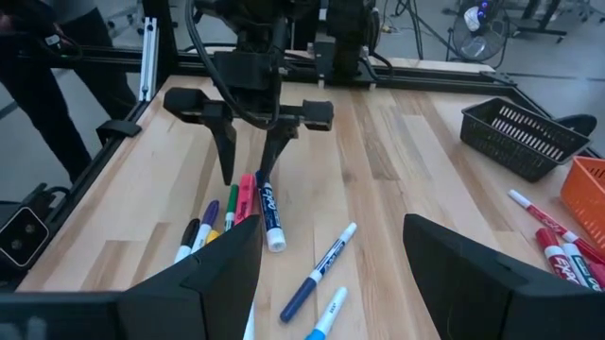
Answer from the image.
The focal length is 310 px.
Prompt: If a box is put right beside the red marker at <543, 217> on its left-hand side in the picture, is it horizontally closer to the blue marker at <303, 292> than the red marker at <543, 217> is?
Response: yes

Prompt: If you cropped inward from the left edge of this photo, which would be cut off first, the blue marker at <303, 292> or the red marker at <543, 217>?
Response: the blue marker

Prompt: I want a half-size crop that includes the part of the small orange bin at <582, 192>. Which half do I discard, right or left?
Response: left

